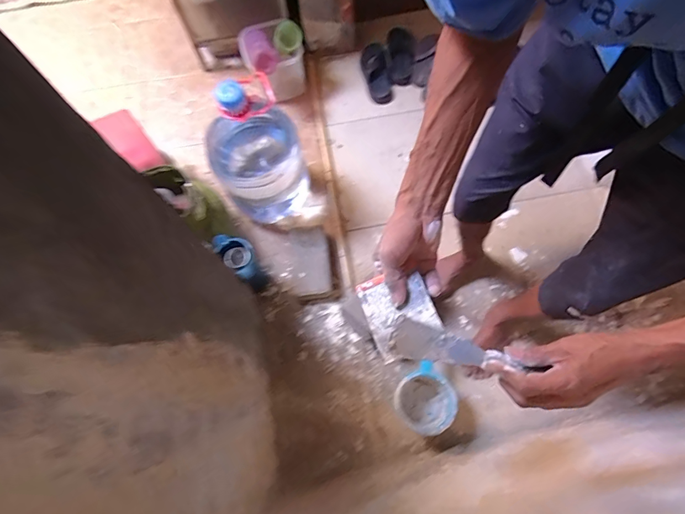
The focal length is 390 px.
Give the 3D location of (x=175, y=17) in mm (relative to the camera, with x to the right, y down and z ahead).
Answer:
(-642, -918, 1506)

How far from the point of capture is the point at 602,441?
836mm

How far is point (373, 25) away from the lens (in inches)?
55.55

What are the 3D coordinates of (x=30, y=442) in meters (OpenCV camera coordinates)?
(-0.201, 0.120, 0.253)

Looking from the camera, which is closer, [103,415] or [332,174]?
[103,415]

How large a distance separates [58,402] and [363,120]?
4.137 ft

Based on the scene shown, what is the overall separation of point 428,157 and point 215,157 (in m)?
0.732

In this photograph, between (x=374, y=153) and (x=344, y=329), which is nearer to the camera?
(x=344, y=329)

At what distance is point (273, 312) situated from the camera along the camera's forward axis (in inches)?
45.04

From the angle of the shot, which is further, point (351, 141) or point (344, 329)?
point (351, 141)

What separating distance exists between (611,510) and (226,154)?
1030mm

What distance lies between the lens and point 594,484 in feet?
1.933

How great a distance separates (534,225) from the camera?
127.3 cm

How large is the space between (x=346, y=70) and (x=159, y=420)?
4.453 ft

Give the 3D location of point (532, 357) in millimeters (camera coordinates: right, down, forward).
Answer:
(207, 109, 425)

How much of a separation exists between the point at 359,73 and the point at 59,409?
142.4cm

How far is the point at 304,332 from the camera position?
1.123m

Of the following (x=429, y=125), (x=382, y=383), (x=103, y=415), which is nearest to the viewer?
(x=103, y=415)

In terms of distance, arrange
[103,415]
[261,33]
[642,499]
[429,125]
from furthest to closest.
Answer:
[261,33]
[642,499]
[429,125]
[103,415]

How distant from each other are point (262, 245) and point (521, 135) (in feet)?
2.700

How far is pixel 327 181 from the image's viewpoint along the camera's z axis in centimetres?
124.4

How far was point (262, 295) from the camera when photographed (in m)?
1.158

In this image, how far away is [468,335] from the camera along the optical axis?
1.117m
